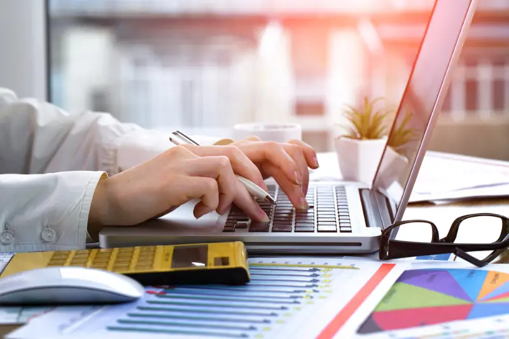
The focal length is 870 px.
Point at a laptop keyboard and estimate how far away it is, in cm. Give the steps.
Position in the image: (294, 219)
Edge pixels: (226, 221), (347, 208)
Size in the image = √((347 − 226)² + (221 − 208)²) = 122 px
Real size ≈ 10.9 cm
Distance from the camera = focal length × real size ÷ size in the image = 870 × 10.9 ÷ 122 = 77.7 cm
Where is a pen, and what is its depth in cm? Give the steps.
Position in the image: (241, 179)
Edge pixels: (172, 133), (274, 203)
Size in the image = √((274 − 172)² + (203 − 133)²) = 124 px
Real size ≈ 10.7 cm
Distance from the camera = focal length × real size ÷ size in the image = 870 × 10.7 ÷ 124 = 75.1 cm
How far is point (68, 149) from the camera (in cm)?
108.2
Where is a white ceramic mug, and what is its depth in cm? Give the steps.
Position in the image: (268, 131)
Edge pixels: (233, 130), (301, 132)
Size in the image = √((301 − 233)² + (132 − 130)²) = 68 px
Real size ≈ 8.3 cm
Distance from the camera = focal length × real size ÷ size in the image = 870 × 8.3 ÷ 68 = 106.2 cm
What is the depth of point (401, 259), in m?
0.694
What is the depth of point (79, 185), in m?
0.752
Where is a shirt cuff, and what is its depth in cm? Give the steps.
Position in the image: (88, 203)
Edge pixels: (81, 238), (97, 172)
Size in the image = √((97 − 81)² + (238 − 172)²) = 68 px
Real size ≈ 5.8 cm
Distance from the camera = focal length × real size ÷ size in the image = 870 × 5.8 ÷ 68 = 74.2 cm
